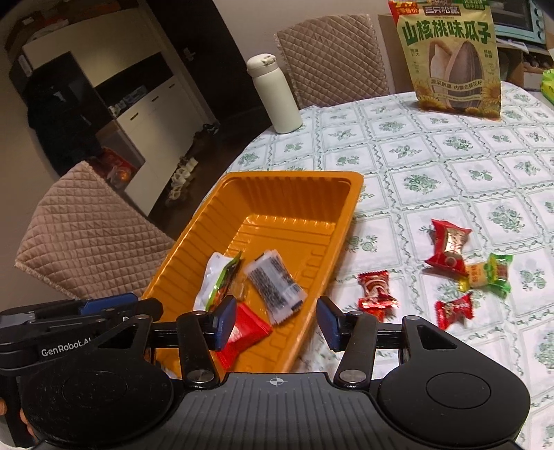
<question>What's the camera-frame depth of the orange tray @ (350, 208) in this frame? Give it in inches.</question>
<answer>Approx. 9.9 in</answer>
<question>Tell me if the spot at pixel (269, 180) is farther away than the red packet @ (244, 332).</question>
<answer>Yep</answer>
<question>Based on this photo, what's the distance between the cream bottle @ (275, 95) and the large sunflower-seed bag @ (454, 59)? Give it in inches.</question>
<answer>Approx. 14.6 in</answer>
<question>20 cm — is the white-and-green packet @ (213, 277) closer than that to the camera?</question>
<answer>Nope</answer>
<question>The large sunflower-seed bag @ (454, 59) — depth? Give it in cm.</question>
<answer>Approx. 29.1 cm</answer>
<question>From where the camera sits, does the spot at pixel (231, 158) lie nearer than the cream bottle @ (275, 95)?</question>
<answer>Nope</answer>
